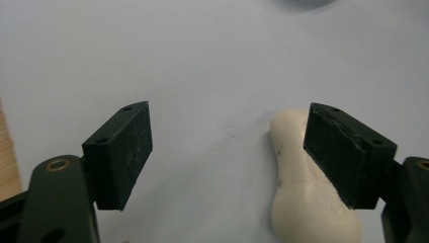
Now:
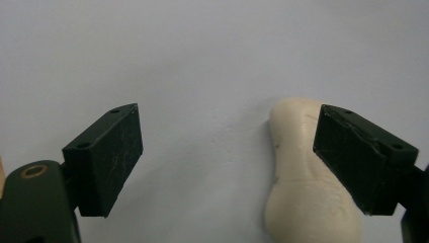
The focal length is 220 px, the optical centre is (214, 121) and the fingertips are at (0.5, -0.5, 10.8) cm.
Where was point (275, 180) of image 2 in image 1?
[279, 183]
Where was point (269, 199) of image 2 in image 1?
[274, 202]
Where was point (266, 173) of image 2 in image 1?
[270, 179]
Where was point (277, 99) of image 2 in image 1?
[276, 112]
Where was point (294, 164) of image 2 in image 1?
[296, 167]
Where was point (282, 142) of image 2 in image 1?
[283, 148]
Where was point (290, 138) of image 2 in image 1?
[291, 143]
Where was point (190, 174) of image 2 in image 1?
[198, 181]
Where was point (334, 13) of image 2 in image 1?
[321, 39]
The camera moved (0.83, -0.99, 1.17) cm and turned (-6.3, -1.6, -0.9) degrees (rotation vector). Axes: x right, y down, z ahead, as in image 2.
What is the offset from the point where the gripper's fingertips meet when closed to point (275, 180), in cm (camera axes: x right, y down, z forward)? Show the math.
In image 1: (279, 183)
Lens distortion: small
With the camera's turn undone = (279, 183) rotated by (6.3, 1.6, 0.9) degrees = (283, 159)
Shift in y = 159 − 180 = -21 px
Pixels from centre = 159 − 121 = 38 px
Depth = (focal length × move down − pixels from centre × move ahead) ÷ shift = (220 × (-0.99) − 38 × 1.17) ÷ (-21) = (-217.8 − 44.46) ÷ (-21) = -262.26 ÷ (-21) = 12.5 cm
Right of the camera = (x − centre x) × depth ÷ focal length = (275 − 214) × 12.5 ÷ 220 = 3.5 cm
Down from the camera = (y − centre y) × depth ÷ focal length = (180 − 121) × 12.5 ÷ 220 = 3.4 cm
Offset = (right, down, depth) − fingertips = (3.5, 3.4, 12.5) − (0.5, -0.5, 10.8) = (3.0, 3.9, 1.7) cm
If I closed now, would that point be between the fingertips? no
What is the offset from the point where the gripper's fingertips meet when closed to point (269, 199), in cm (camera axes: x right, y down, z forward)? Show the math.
In image 1: (274, 202)
Lens distortion: small
With the camera's turn undone = (274, 202) rotated by (6.3, 1.6, 0.9) degrees = (277, 177)
Shift in y = 177 − 199 = -22 px
Pixels from centre = 177 − 121 = 56 px
Depth = (focal length × move down − pixels from centre × move ahead) ÷ shift = (220 × (-0.99) − 56 × 1.17) ÷ (-22) = (-217.8 − 65.52) ÷ (-22) = -283.32 ÷ (-22) = 12.9 cm
Right of the camera = (x − centre x) × depth ÷ focal length = (269 − 214) × 12.9 ÷ 220 = 3.2 cm
Down from the camera = (y − centre y) × depth ÷ focal length = (199 − 121) × 12.9 ÷ 220 = 4.6 cm
Offset = (right, down, depth) − fingertips = (3.2, 4.6, 12.9) − (0.5, -0.5, 10.8) = (2.7, 5.1, 2.1) cm
If I closed now, would that point be between the fingertips? no
